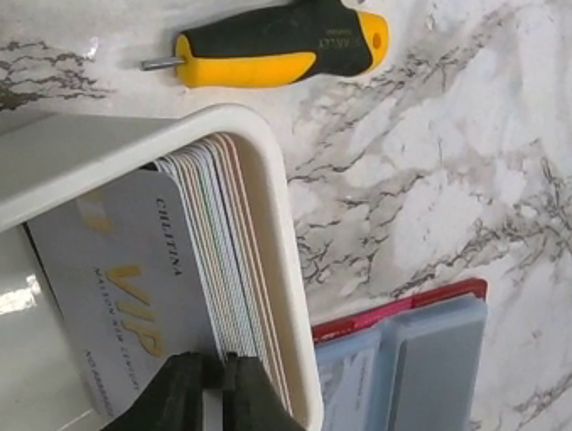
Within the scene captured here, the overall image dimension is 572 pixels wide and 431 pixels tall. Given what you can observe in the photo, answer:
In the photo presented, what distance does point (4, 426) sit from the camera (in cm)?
17.2

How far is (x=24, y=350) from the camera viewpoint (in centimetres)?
17.2

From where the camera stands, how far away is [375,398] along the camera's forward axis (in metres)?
0.27

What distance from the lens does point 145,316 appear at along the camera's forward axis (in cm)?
14.8

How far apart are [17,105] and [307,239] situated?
0.12 metres

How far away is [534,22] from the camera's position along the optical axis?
317mm

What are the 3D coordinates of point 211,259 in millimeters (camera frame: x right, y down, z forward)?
(-15, 9, 130)

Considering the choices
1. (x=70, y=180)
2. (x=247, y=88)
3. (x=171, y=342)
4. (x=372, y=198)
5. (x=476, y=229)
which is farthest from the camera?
(x=476, y=229)

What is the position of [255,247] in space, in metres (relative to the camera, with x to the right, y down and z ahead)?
(-0.006, 0.007, 0.139)

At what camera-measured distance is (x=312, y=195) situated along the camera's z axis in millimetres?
239

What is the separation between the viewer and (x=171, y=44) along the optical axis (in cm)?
18.5

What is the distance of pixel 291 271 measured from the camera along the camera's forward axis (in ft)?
0.47

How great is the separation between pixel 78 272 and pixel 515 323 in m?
0.29

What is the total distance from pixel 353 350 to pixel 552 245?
18.5 cm

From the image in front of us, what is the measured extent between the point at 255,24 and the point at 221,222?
81mm

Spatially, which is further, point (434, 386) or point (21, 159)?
point (434, 386)

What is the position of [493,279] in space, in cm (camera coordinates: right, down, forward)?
(10.8, 3.4, 35.1)

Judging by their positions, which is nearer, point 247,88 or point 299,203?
point 247,88

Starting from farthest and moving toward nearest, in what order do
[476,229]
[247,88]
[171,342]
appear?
[476,229]
[247,88]
[171,342]

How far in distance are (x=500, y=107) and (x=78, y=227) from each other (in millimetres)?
226

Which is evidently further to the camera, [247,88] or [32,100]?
[247,88]

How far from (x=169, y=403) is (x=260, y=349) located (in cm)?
3.9

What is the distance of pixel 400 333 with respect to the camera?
27.7 centimetres
